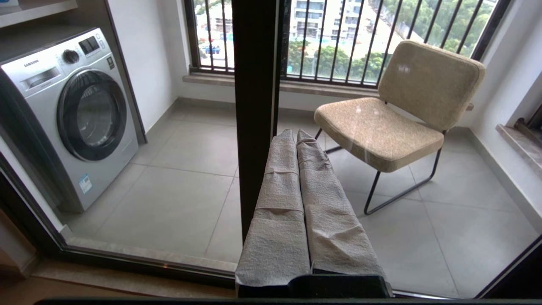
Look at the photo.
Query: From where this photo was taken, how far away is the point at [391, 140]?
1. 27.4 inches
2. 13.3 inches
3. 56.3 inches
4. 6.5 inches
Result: 3.
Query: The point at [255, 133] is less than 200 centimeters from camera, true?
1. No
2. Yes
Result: 2.
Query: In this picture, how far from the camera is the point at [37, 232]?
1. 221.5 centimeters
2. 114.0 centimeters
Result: 2.
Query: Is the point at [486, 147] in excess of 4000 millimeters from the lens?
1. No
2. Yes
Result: 1.
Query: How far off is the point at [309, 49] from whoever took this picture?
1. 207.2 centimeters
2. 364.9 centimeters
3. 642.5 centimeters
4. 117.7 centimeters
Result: 1.
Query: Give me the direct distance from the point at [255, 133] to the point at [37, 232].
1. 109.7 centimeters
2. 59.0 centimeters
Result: 1.
